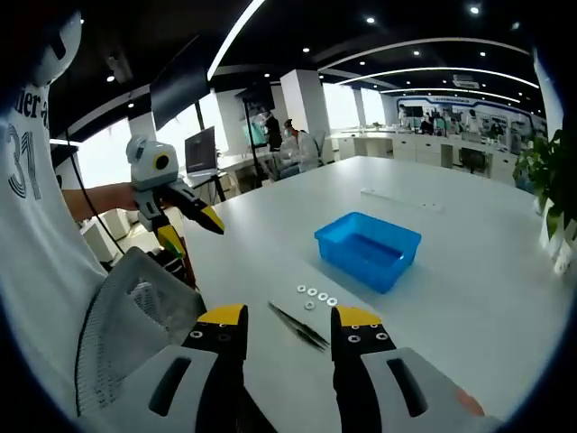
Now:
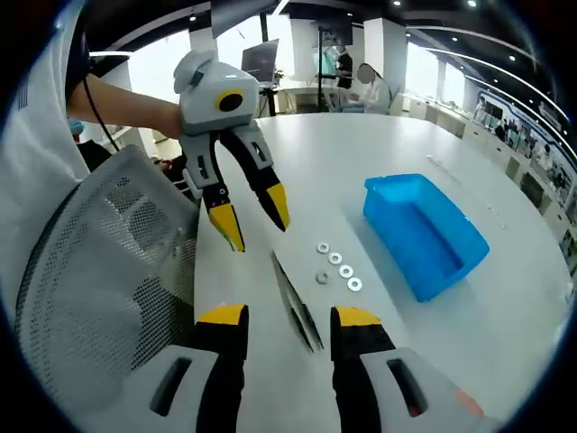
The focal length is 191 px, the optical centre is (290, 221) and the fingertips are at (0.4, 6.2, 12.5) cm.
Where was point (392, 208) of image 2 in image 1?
[339, 245]
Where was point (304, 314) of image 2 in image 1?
[306, 330]
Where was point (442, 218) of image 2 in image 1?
[379, 234]
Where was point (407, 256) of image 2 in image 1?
[361, 270]
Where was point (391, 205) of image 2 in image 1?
[338, 243]
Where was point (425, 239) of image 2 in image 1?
[370, 253]
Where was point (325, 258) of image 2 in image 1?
[305, 294]
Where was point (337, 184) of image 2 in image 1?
[294, 242]
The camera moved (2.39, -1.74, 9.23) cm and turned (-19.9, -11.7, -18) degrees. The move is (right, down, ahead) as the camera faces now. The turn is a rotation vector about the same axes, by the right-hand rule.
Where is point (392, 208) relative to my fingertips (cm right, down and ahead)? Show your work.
Match in image 1: (339, 245)
Lens distortion: too large to triangulate
Depth ≈ 19.0 cm
Right of the camera ≈ 11.4 cm
Down from the camera ≈ -1.4 cm
Offset = (right, down, depth) - fingertips = (11.4, -1.4, 19.0) - (0.4, 6.2, 12.5) = (11.0, -7.6, 6.5) cm
Would the fingertips close on that exact spot? no
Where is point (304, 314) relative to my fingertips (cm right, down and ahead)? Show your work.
Match in image 1: (306, 330)
Lens distortion: too large to triangulate
Depth ≈ 16.6 cm
Right of the camera ≈ 1.4 cm
Down from the camera ≈ 8.9 cm
Offset = (right, down, depth) - fingertips = (1.4, 8.9, 16.6) - (0.4, 6.2, 12.5) = (1.0, 2.7, 4.1) cm
Would the fingertips close on that exact spot? no
